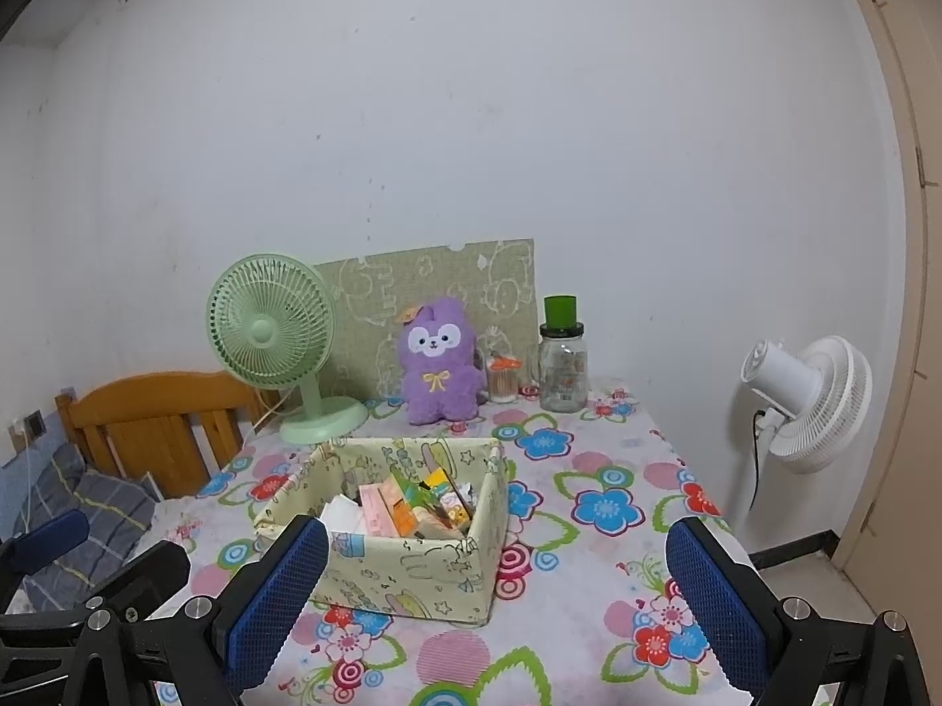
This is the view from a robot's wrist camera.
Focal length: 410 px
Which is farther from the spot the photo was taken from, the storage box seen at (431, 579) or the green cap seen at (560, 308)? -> The green cap is further away.
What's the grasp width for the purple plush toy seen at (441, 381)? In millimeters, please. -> It's about 117 millimeters across.
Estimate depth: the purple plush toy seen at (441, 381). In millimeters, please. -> It's roughly 655 millimeters from the lens.
